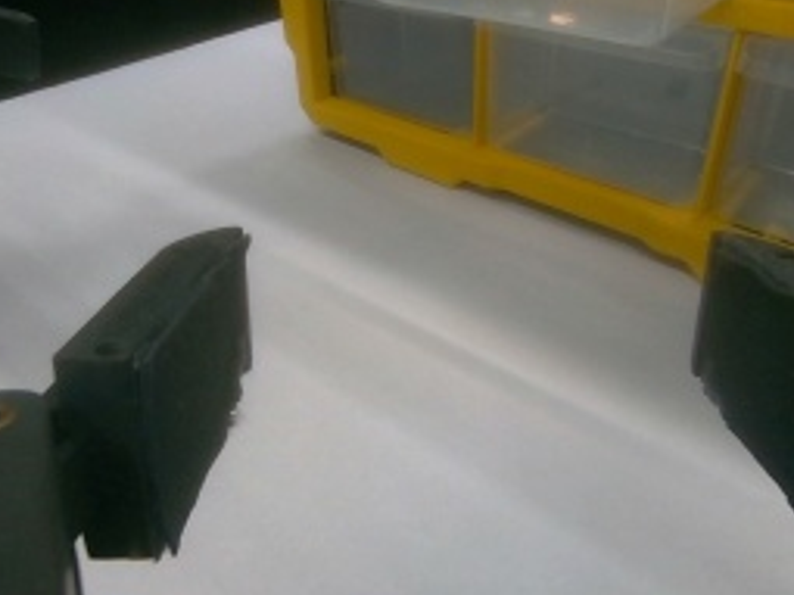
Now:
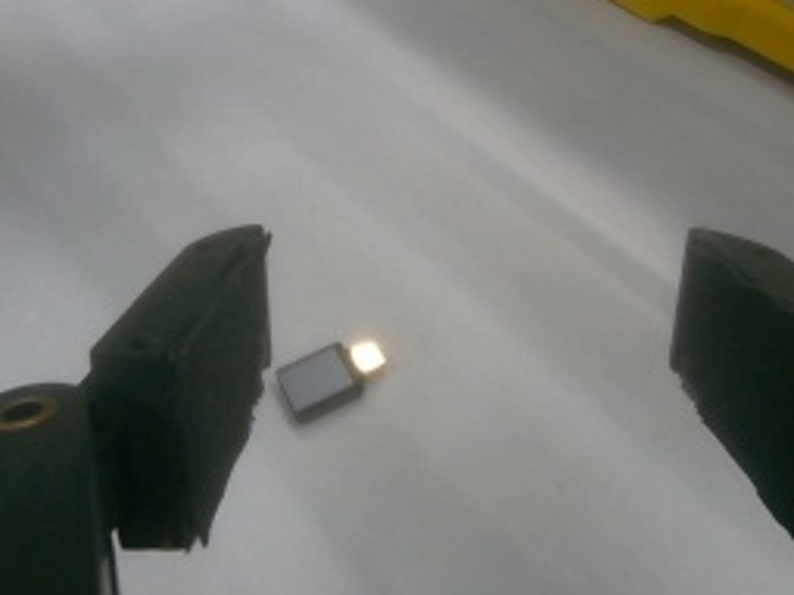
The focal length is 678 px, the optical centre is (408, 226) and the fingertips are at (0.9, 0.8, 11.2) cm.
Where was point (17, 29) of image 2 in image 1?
out of view
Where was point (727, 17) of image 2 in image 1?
[497, 174]
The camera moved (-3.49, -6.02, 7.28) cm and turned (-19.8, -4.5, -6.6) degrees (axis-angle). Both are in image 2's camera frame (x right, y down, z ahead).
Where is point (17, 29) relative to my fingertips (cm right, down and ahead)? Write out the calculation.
In image 1: out of view, so can't triangulate
Depth ≈ 26.7 cm
Right of the camera ≈ -15.6 cm
Down from the camera ≈ -7.8 cm
Offset = (right, down, depth) − fingertips = (-15.6, -7.8, 26.7) − (0.9, 0.8, 11.2) = (-16.5, -8.6, 15.5) cm
Would the fingertips close on that exact spot? no
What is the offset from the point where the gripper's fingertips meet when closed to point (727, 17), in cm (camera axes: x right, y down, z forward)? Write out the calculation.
In image 1: (497, 174)
Lens distortion: small
With the camera's turn undone = (497, 174) rotated by (19.8, 4.5, 6.6) degrees = (583, -65)
Disparity in x = 583 − 727 = -144 px
Pixels from centre = 583 − 408 = 175 px
Depth = (focal length × move right − pixels from centre × move ahead) ÷ disparity = (678 × (-3.49) − 175 × 7.28) ÷ (-144) = (-2366.22 − 1274) ÷ (-144) = -3640.22 ÷ (-144) = 25.3 cm
Right of the camera = (x − centre x) × depth ÷ focal length = (727 − 408) × 25.3 ÷ 678 = 11.9 cm
Down from the camera = (y − centre y) × depth ÷ focal length = (17 − 226) × 25.3 ÷ 678 = -7.8 cm
Offset = (right, down, depth) − fingertips = (11.9, -7.8, 25.3) − (0.9, 0.8, 11.2) = (11.0, -8.6, 14.1) cm
Would the fingertips close on that exact spot? no
